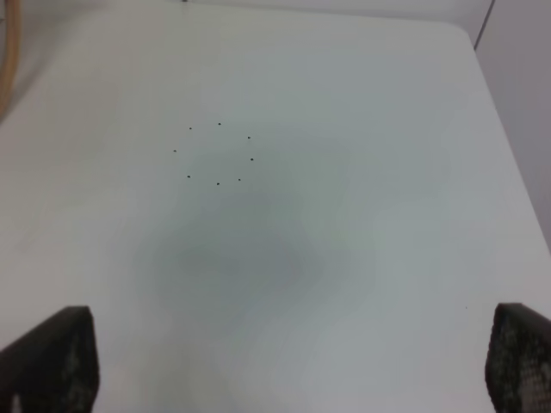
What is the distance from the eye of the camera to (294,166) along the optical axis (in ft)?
1.614

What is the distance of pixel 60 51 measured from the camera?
0.583 metres

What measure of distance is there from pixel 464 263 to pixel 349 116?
7.72 inches

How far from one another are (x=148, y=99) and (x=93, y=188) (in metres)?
0.129

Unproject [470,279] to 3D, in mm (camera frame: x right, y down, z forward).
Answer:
(154, 58, 422)

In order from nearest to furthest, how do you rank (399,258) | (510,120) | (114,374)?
1. (114,374)
2. (399,258)
3. (510,120)

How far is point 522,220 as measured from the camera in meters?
0.467

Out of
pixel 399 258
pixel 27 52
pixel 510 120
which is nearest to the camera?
pixel 399 258

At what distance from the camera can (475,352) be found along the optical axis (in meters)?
0.381

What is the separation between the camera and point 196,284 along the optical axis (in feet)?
1.320

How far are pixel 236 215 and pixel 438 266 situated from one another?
0.172m

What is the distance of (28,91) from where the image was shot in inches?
21.10

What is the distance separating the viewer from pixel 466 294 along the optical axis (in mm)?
413

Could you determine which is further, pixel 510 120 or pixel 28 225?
pixel 510 120

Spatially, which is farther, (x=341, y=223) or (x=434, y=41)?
(x=434, y=41)

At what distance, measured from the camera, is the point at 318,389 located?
356 millimetres

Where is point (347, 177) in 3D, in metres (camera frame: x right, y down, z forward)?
(0.065, -0.028, 0.487)

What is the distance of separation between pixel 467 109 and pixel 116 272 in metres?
0.394

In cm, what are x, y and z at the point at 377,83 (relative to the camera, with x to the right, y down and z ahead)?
(11.1, -13.8, 58.5)

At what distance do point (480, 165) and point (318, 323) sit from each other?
241 millimetres

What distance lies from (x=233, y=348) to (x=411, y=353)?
0.417 feet

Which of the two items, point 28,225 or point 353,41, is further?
point 353,41

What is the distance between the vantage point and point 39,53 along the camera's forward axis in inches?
22.75
